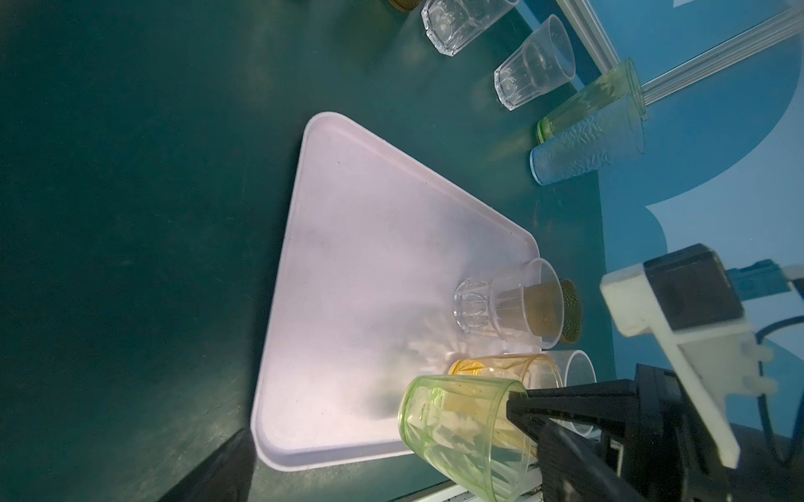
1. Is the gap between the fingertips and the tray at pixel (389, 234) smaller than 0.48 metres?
Yes
